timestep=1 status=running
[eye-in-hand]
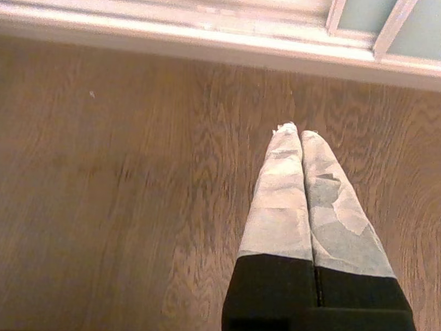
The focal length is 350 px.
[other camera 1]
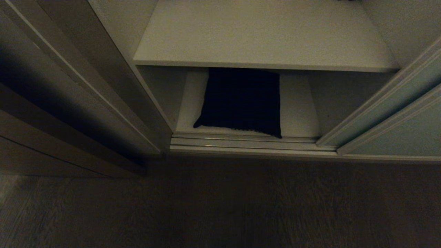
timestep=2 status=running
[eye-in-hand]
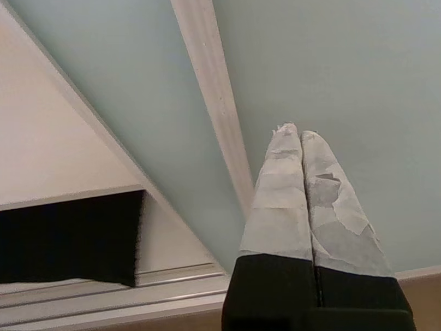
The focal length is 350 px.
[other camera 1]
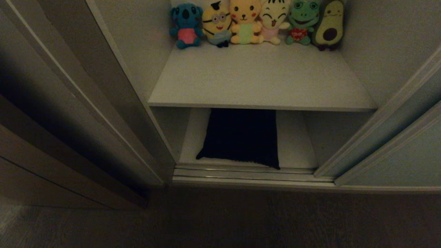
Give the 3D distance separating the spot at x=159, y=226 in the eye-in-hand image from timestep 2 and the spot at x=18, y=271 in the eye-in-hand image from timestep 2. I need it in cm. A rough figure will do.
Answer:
They're about 32 centimetres apart.
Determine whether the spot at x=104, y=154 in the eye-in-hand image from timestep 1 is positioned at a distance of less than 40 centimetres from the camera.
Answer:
Nope.
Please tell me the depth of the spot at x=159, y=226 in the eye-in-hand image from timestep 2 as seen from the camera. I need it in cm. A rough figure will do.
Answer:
I'd say 94 centimetres.
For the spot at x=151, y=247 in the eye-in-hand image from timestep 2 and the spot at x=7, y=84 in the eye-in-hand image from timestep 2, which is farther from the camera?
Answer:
Looks like the spot at x=151, y=247 in the eye-in-hand image from timestep 2.
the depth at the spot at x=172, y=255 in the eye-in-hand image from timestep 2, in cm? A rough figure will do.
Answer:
I'd estimate 90 centimetres.
